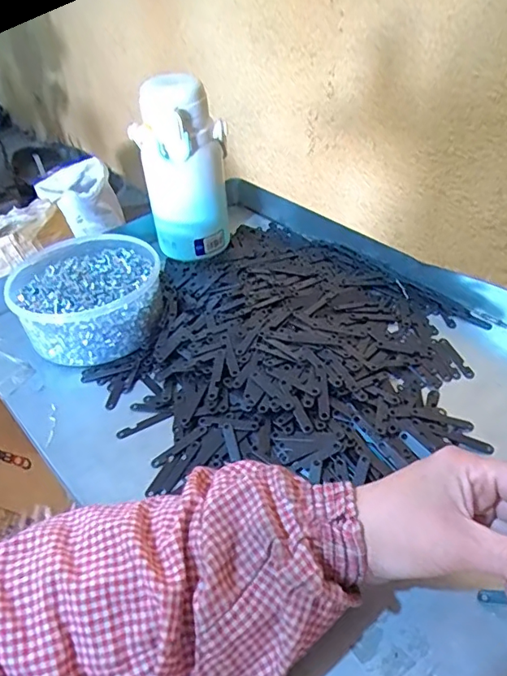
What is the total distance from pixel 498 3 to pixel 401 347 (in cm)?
98.6

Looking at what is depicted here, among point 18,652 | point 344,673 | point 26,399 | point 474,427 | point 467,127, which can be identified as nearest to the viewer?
point 18,652

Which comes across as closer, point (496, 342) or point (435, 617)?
point (435, 617)

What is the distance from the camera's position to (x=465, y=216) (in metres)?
1.36

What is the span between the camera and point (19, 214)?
1.46 meters

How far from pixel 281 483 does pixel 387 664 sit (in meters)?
0.12

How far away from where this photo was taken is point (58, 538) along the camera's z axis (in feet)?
0.99

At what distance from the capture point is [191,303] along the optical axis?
56.3 cm

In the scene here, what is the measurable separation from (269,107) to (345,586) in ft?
5.58

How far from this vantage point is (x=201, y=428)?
440mm

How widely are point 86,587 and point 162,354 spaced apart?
0.26 meters

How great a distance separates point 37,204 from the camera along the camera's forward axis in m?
1.39

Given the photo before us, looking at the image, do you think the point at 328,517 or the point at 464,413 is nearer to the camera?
the point at 328,517

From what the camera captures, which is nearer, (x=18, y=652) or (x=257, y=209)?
(x=18, y=652)

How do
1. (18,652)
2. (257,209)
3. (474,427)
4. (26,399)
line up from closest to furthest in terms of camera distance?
(18,652) → (474,427) → (26,399) → (257,209)

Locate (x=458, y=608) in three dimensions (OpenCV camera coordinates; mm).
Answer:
(126, 165, 325)

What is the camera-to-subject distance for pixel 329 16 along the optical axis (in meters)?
1.39

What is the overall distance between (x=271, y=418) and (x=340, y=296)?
0.18 m

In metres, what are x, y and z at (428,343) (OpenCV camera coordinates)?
(0.166, 0.005, 0.502)

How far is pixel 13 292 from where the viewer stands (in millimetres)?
518

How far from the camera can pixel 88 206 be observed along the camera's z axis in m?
2.25

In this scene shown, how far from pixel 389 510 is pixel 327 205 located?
152.4 centimetres

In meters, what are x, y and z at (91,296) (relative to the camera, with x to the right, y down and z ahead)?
(-0.160, -0.041, 0.524)
